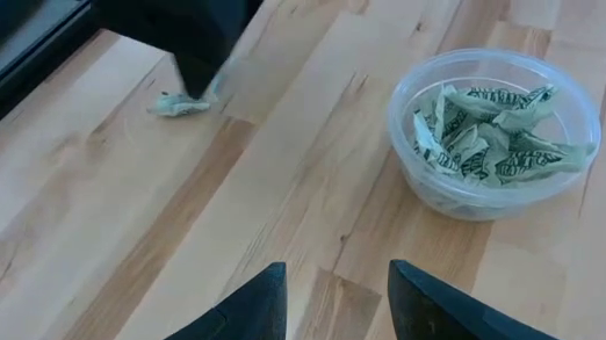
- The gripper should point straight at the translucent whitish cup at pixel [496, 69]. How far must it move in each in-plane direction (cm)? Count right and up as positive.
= (+10.4, +6.0)
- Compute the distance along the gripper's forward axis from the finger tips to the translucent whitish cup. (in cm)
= 14.6
